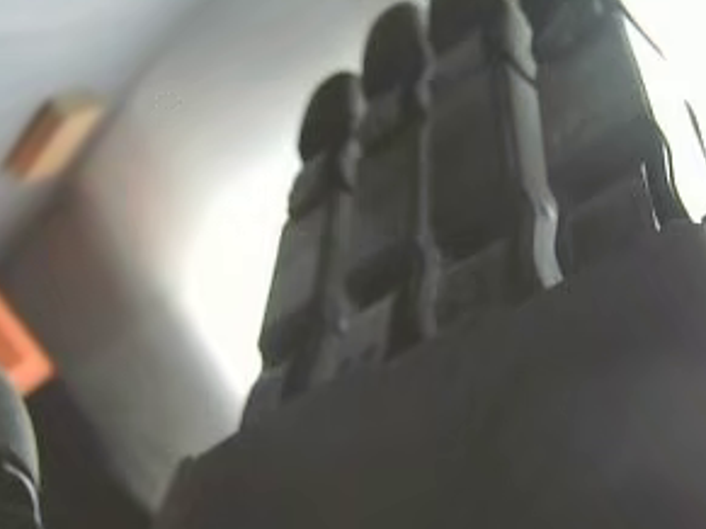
Prompt: What's the camera's distance to the point at (156, 146)?
Response: 49.7 cm

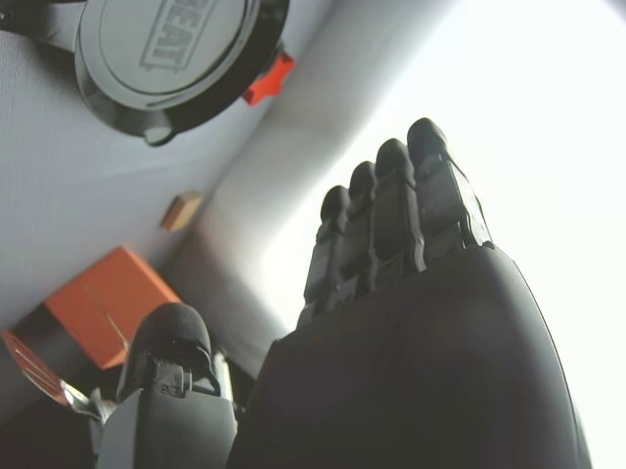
Prompt: What's the camera's distance to the point at (213, 149)?
Response: 37.2 cm

